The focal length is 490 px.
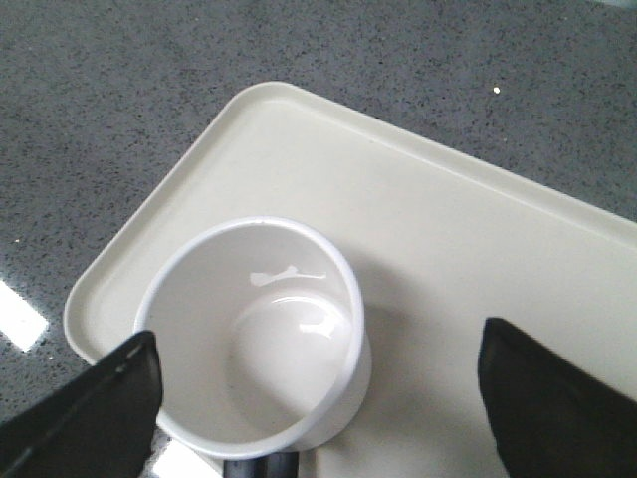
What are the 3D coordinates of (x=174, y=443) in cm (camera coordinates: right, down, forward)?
(-7.6, 11.6, 26.6)

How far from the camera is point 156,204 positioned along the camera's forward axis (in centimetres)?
32.9

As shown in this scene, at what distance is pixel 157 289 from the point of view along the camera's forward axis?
20.7cm

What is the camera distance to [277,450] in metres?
0.172

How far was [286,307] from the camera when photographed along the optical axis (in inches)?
11.27

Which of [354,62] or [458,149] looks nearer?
[458,149]

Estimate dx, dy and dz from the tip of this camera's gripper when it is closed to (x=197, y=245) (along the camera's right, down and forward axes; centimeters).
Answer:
(-5.4, -2.4, 9.7)

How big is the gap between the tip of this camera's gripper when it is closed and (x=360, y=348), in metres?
0.067

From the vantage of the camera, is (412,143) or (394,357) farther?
(412,143)

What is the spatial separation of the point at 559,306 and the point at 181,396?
0.640 feet

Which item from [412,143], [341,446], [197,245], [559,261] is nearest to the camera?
[197,245]

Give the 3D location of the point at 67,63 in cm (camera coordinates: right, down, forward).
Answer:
(-21.2, -14.0, 42.2)

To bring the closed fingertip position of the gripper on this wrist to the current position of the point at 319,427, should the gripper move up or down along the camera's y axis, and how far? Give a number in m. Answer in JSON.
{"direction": "down", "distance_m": 0.041}

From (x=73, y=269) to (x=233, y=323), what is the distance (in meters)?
0.134

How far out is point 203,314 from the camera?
23.6 cm

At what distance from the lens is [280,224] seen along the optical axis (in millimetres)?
214

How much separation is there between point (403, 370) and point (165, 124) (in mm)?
247

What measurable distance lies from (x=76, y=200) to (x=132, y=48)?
0.147m

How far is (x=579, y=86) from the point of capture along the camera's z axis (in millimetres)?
322

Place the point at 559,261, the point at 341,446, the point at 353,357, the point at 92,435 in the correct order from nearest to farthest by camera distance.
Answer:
the point at 92,435, the point at 353,357, the point at 341,446, the point at 559,261

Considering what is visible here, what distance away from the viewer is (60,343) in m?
0.306

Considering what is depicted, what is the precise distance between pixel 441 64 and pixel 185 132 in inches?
7.55

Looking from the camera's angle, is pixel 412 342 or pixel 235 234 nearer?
pixel 235 234

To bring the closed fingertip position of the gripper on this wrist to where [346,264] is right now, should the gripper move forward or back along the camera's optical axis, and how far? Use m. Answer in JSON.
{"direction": "forward", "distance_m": 0.082}

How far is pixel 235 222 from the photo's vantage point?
21.6 cm

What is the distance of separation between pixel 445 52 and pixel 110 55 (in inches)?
10.77

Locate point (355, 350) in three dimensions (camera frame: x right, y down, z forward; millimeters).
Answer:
(15, 45, 181)
